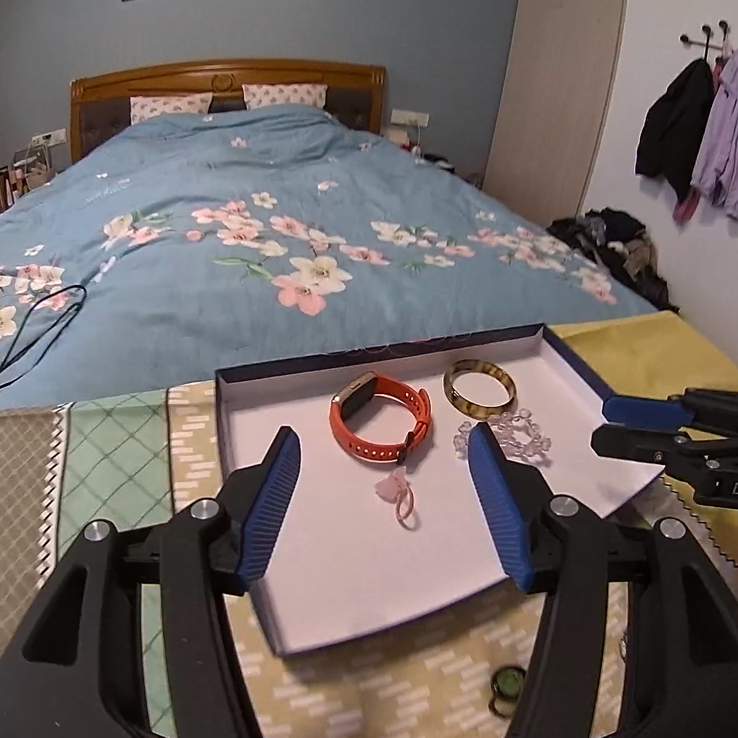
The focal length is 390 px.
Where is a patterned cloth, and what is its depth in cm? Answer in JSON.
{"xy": [128, 461], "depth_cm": 20.3}
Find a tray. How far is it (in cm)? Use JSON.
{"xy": [346, 574], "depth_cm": 17.7}
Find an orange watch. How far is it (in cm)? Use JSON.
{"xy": [370, 384], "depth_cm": 27.2}
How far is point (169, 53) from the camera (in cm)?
141.8
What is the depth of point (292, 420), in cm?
25.8
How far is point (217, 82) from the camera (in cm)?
156.8
